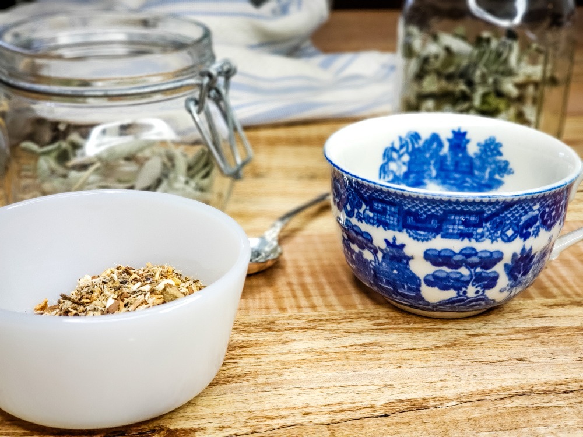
- est. length of the dried chopped herb @ (122, 292): 5.7cm
- the teacup foot @ (437, 313) to the metal wire clasp @ (210, 127) dist: 13.4cm
- est. length of the metal wire clasp @ (210, 127): 4.9cm
